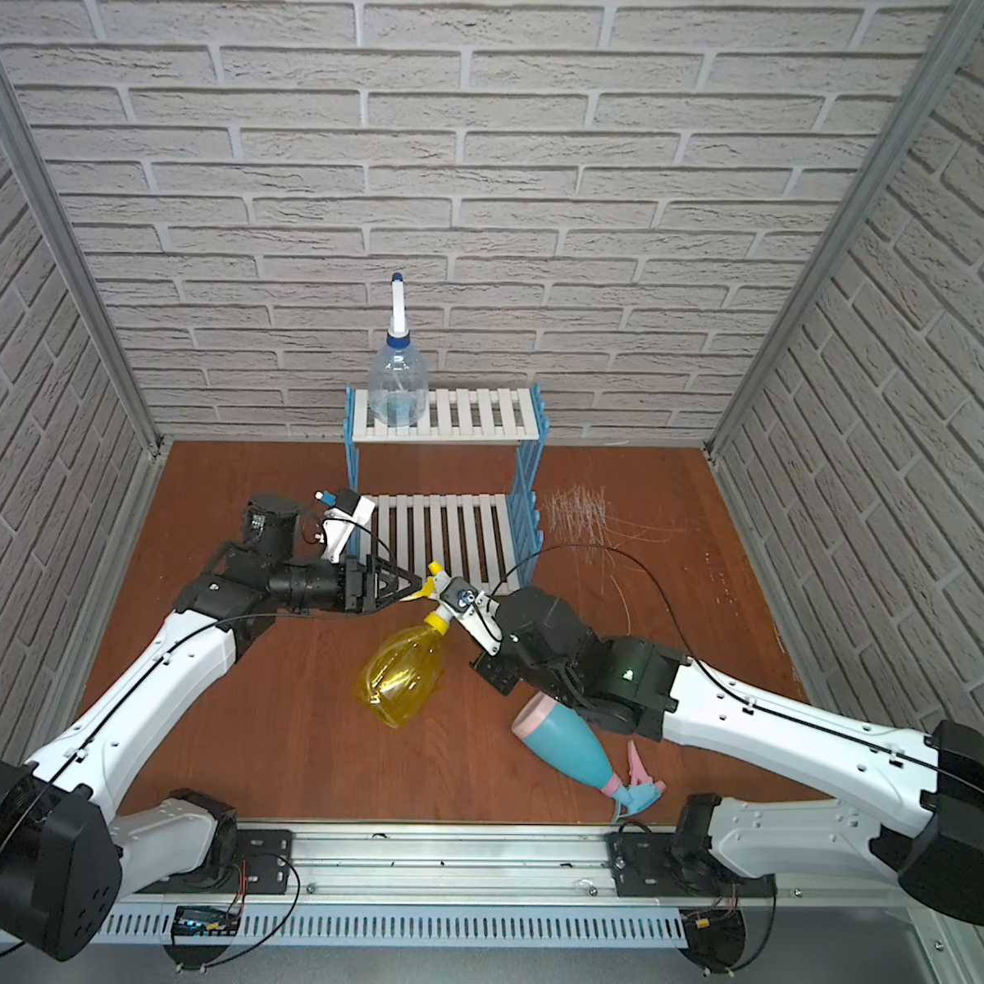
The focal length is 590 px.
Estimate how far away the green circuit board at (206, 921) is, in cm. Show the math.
Real size ~ 8.6 cm
Edges: (172, 921), (239, 921)
Apparent size = 239 - 172 = 67 px
Distance = focal length * real size / apparent size = 590 * 8.6 / 67 = 75.7 cm
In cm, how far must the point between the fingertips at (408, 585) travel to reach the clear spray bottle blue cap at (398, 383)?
31.8
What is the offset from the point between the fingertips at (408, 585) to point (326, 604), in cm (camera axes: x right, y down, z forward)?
-9.4, 1.4, -6.1
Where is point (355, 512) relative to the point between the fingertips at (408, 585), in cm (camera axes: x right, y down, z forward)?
-6.4, -9.1, -2.9
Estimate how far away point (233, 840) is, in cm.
68.9
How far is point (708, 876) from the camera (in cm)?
64.8
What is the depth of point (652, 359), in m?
1.118
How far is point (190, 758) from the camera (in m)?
0.842
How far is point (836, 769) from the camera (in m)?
0.442
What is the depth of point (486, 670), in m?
0.665
